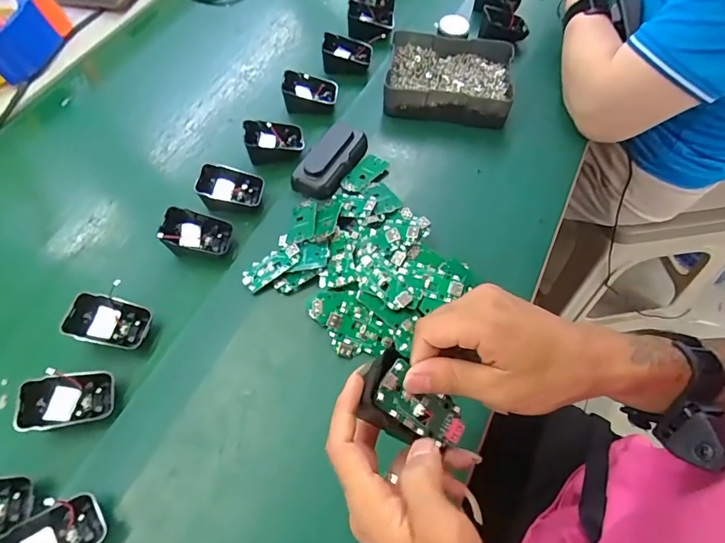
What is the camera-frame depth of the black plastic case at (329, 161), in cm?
53.4
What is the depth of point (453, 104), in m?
0.57
